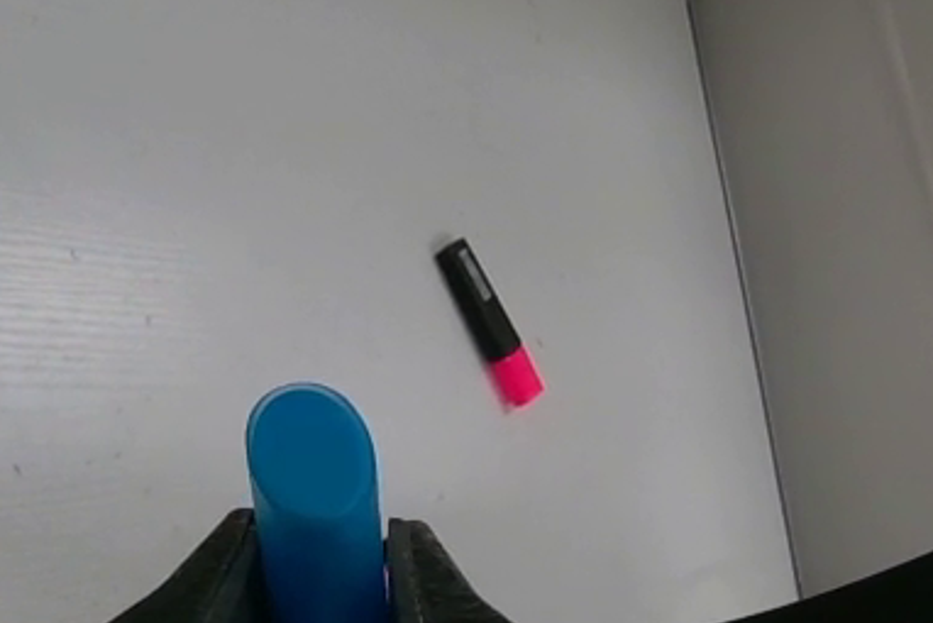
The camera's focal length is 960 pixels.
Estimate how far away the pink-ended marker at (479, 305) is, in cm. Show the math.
Physical size ≈ 10.4 cm
Endpoints: (450, 246), (527, 401)
Apparent size = √((527 − 450)² + (401 − 246)²) = 173 px
Distance = focal length × physical size / apparent size = 960 × 10.4 / 173 = 57.7 cm
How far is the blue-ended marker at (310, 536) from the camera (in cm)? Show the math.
Physical size ≈ 1.5 cm
Endpoints: (260, 543), (379, 528)
Apparent size = √((379 − 260)² + (543 − 528)²) = 120 px
Distance = focal length × physical size / apparent size = 960 × 1.5 / 120 = 12.0 cm
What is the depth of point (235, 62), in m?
0.471
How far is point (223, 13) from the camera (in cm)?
47.0
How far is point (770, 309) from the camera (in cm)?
89.7
